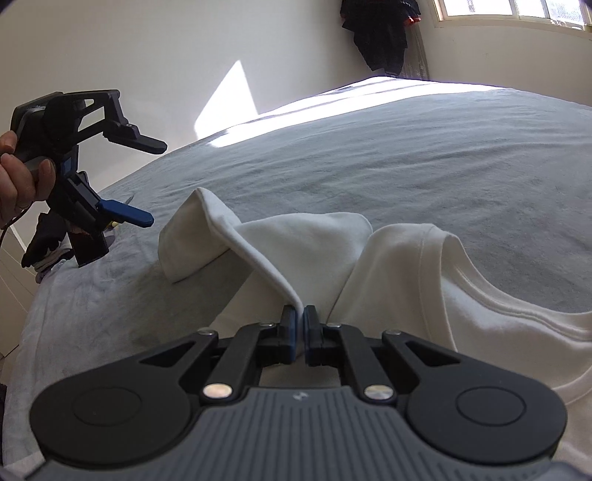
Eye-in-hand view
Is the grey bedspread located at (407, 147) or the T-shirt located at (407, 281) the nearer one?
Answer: The T-shirt.
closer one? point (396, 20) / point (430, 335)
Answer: Point (430, 335).
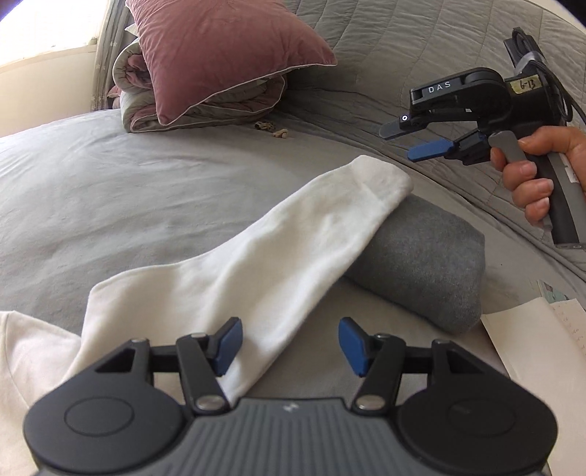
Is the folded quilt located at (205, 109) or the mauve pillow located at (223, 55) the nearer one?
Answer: The mauve pillow.
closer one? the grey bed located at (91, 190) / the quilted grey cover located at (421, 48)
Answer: The grey bed.
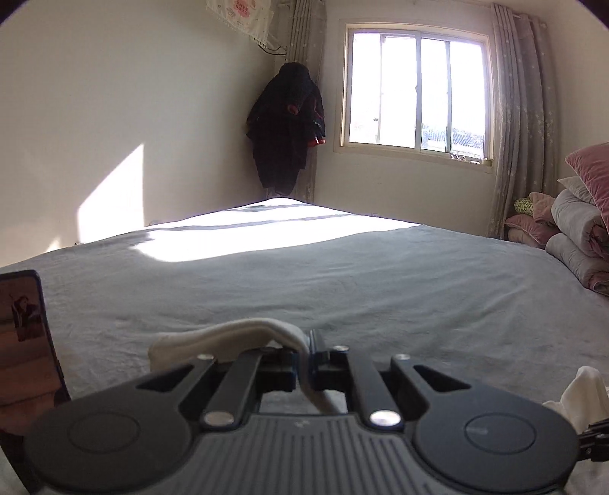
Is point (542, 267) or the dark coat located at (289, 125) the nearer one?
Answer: Point (542, 267).
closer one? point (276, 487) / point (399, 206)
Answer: Point (276, 487).
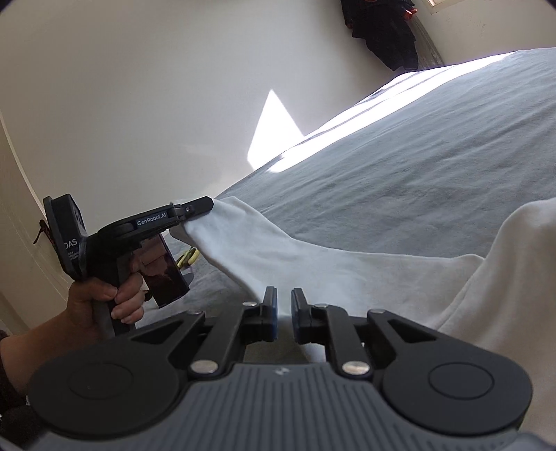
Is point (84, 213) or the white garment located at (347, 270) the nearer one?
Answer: The white garment located at (347, 270).
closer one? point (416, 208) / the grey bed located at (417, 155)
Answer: Point (416, 208).
